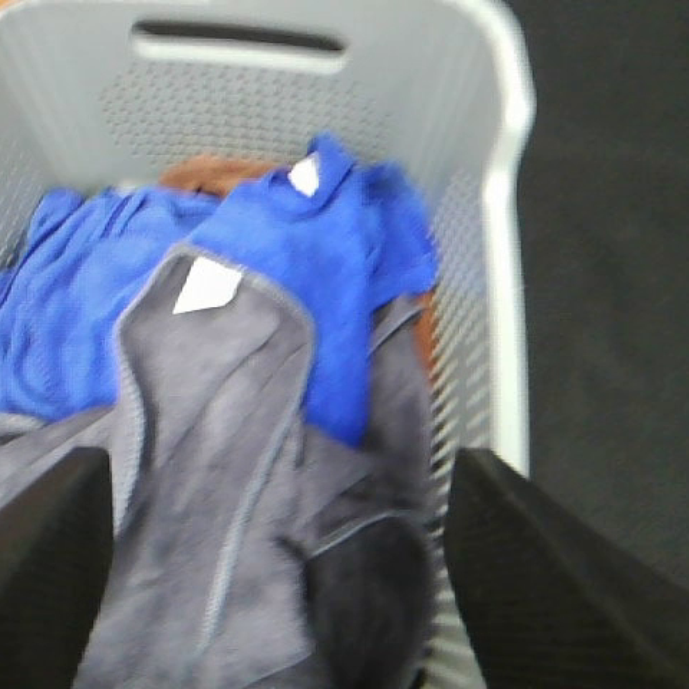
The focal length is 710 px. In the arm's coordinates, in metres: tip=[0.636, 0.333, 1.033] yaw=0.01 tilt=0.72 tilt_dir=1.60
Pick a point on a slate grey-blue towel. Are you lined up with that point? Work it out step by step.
Slate grey-blue towel: pixel (233, 504)
Spot straight below the gripper: (275, 548)
Offset right in the picture ≈ -0.019 m
Offset up in the picture ≈ 0.018 m
Picture right, in the arm's axes = (cos(yaw), sin(yaw)) = (cos(0.01), sin(0.01)) = (1.000, 0.010)
Picture up, in the arm's axes = (-sin(yaw), cos(yaw)) = (-0.010, 1.000)
Move = offset right × picture right + offset up × picture up = -0.019 × (1.000, 0.010) + 0.018 × (-0.010, 1.000) = (-0.019, 0.018) m
Target = tip + move = (0.636, 0.333) + (-0.019, 0.018) = (0.617, 0.351) m
Distance to move = √((-0.019)² + 0.018²) = 0.026 m
Lined up (within 0.02 m)? 0.026 ≥ 0.02, so no
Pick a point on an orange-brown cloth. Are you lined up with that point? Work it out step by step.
Orange-brown cloth: pixel (214, 172)
Spot straight below the gripper: (275, 548)
Offset right in the picture ≈ -0.042 m
Offset up in the picture ≈ 0.231 m
Picture right, in the arm's axes = (cos(yaw), sin(yaw)) = (cos(0.01), sin(0.01)) = (1.000, 0.010)
Picture up, in the arm's axes = (-sin(yaw), cos(yaw)) = (-0.010, 1.000)
Move = offset right × picture right + offset up × picture up = -0.042 × (1.000, 0.010) + 0.231 × (-0.010, 1.000) = (-0.044, 0.231) m
Target = tip + move = (0.636, 0.333) + (-0.044, 0.231) = (0.592, 0.564) m
Distance to move = √((-0.044)² + 0.231²) = 0.235 m
Lined up (within 0.02 m)? 0.235 ≥ 0.02, so no
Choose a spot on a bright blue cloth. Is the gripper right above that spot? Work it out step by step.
Bright blue cloth: pixel (299, 251)
Spot straight below the gripper: (275, 548)
Offset right in the picture ≈ 0.012 m
Offset up in the picture ≈ 0.158 m
Picture right, in the arm's axes = (cos(yaw), sin(yaw)) = (cos(0.01), sin(0.01)) = (1.000, 0.010)
Picture up, in the arm's axes = (-sin(yaw), cos(yaw)) = (-0.010, 1.000)
Move = offset right × picture right + offset up × picture up = 0.012 × (1.000, 0.010) + 0.158 × (-0.010, 1.000) = (0.010, 0.158) m
Target = tip + move = (0.636, 0.333) + (0.010, 0.158) = (0.646, 0.491) m
Distance to move = √(0.010² + 0.158²) = 0.158 m
Lined up (within 0.02 m)? 0.158 ≥ 0.02, so no
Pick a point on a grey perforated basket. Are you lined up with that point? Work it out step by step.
Grey perforated basket: pixel (471, 172)
Spot straight below the gripper: (275, 548)
Offset right in the picture ≈ 0.091 m
Offset up in the picture ≈ 0.171 m
Picture right, in the arm's axes = (cos(yaw), sin(yaw)) = (cos(0.01), sin(0.01)) = (1.000, 0.010)
Picture up, in the arm's axes = (-sin(yaw), cos(yaw)) = (-0.010, 1.000)
Move = offset right × picture right + offset up × picture up = 0.091 × (1.000, 0.010) + 0.171 × (-0.010, 1.000) = (0.089, 0.172) m
Target = tip + move = (0.636, 0.333) + (0.089, 0.172) = (0.725, 0.505) m
Distance to move = √(0.089² + 0.172²) = 0.194 m
Lined up (within 0.02 m)? 0.194 ≥ 0.02, so no
